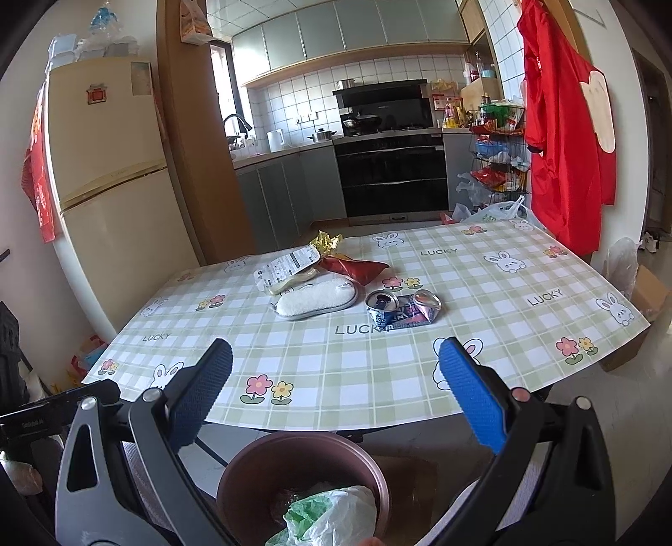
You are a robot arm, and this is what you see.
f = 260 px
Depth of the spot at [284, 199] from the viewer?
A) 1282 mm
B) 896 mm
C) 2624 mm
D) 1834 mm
D
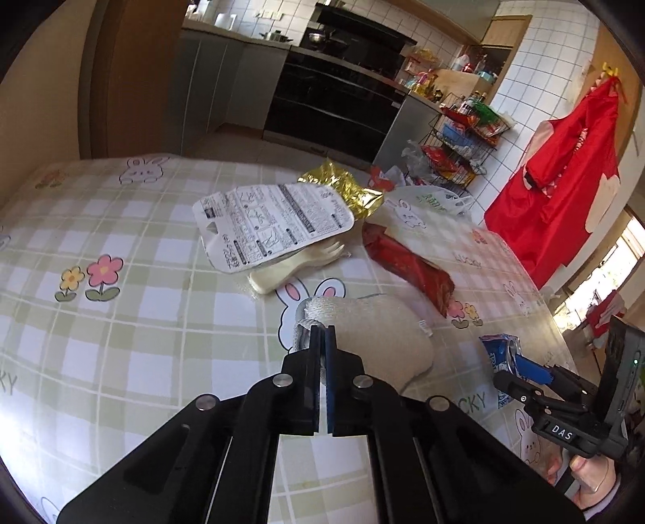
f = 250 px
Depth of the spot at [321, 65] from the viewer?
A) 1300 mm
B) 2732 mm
A
